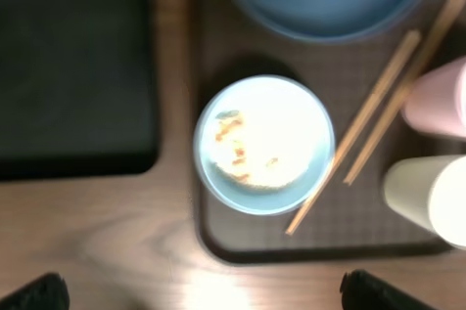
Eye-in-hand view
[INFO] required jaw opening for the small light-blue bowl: 12 centimetres
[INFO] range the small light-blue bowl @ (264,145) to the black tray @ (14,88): 25 centimetres
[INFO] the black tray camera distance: 31 centimetres
